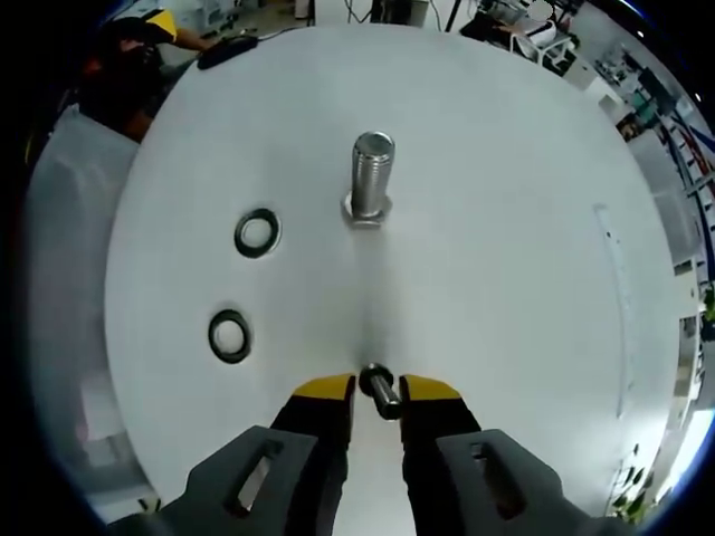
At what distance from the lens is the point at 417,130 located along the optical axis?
0.18m

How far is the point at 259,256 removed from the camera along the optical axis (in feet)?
0.47

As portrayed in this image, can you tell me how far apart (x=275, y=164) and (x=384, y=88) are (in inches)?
5.67

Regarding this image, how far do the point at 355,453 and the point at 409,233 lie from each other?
0.15 meters

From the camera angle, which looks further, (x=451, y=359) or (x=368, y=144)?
(x=451, y=359)

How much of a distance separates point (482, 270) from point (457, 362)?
65 mm

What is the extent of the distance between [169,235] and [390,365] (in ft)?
0.65

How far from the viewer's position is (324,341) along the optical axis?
13.6cm

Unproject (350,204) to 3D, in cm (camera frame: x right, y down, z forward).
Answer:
(-1.1, -4.6, 15.4)

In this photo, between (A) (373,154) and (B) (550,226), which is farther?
(B) (550,226)

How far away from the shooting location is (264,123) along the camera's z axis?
0.17 metres

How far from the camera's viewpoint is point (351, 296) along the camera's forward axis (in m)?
0.14

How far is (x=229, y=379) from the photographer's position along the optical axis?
0.409ft

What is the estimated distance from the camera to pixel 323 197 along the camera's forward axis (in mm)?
157

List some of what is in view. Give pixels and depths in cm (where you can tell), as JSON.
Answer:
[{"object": "small bolt", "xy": [380, 393]}, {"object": "large bolt", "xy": [369, 178], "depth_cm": 10.7}]

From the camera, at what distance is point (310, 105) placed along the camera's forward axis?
0.590ft

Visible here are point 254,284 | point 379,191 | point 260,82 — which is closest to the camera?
point 379,191

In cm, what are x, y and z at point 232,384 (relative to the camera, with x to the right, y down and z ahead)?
(-8.7, 7.3, 12.4)
